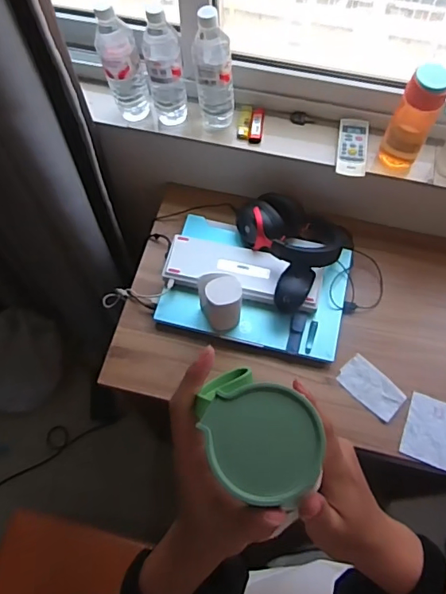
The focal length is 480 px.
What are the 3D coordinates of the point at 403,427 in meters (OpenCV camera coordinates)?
(0.330, 0.238, 0.876)

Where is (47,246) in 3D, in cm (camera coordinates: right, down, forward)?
(-45.1, -12.9, 123.0)

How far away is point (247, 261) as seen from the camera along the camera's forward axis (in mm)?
959

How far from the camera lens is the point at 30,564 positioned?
1.076 meters

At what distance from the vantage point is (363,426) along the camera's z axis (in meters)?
0.884

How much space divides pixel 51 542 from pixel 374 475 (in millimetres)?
989

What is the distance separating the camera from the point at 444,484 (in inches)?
60.17

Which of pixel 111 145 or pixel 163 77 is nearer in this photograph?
pixel 163 77

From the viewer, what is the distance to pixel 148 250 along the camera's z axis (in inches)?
40.61

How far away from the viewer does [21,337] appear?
157.3cm

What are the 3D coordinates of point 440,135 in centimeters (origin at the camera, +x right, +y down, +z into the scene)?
(40.7, -30.1, 89.7)

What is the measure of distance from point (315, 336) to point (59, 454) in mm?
1060

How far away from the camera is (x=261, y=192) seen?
3.324 ft

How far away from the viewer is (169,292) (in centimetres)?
96.7

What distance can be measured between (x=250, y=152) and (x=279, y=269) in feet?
0.799

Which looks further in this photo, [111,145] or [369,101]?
[111,145]

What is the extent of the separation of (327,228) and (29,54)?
63.1 cm

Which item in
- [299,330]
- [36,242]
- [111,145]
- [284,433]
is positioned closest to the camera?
[284,433]

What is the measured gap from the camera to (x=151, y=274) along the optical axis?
3.266ft

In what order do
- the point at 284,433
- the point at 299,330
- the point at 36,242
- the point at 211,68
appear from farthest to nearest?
the point at 36,242 → the point at 299,330 → the point at 211,68 → the point at 284,433

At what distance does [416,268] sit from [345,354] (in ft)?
0.866

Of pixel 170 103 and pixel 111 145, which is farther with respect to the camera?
pixel 111 145

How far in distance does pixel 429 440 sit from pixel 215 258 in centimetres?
52.3
